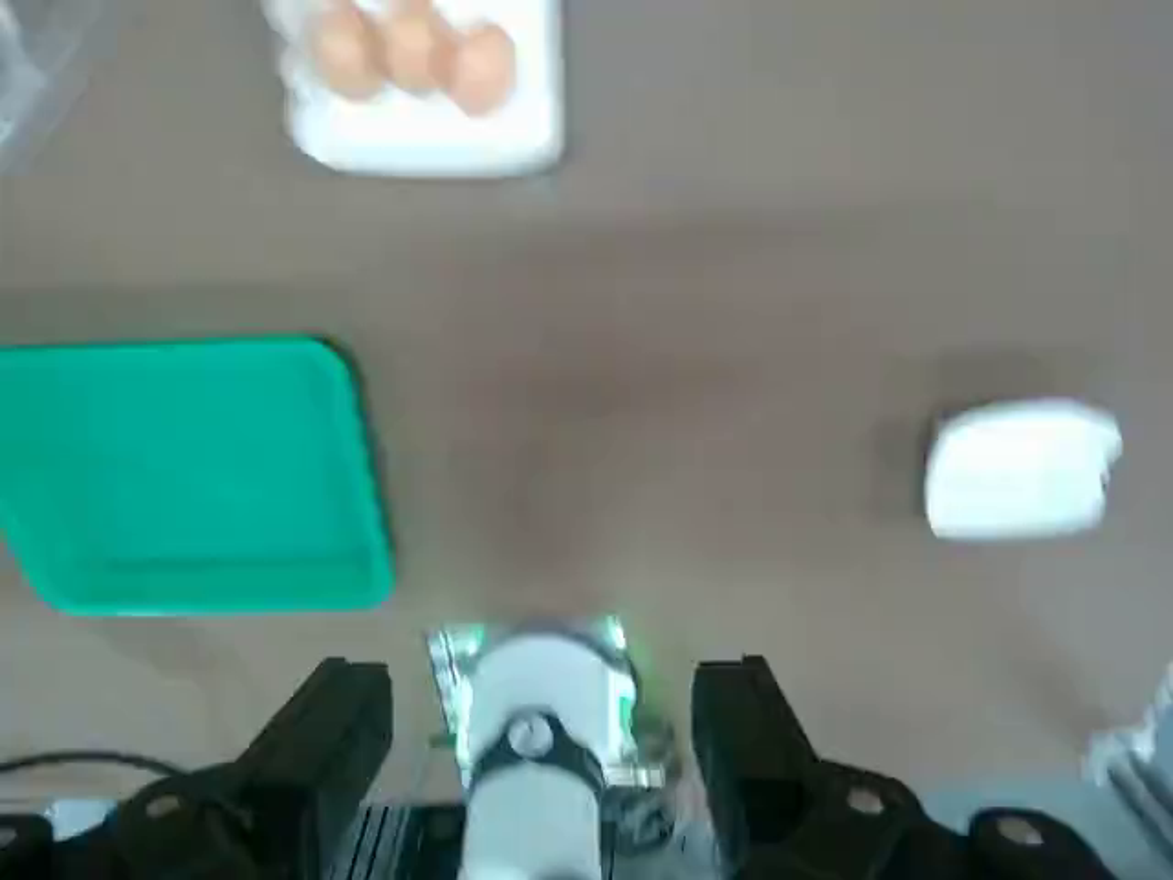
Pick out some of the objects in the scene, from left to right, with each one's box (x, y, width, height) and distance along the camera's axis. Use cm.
1. green plastic tray: [0, 337, 392, 277], 61.9 cm
2. white plastic container: [264, 0, 301, 178], 47.2 cm
3. brown egg: [310, 0, 75, 99], 43.5 cm
4. brown egg: [381, 2, 75, 92], 43.7 cm
5. brown egg: [445, 24, 72, 92], 44.3 cm

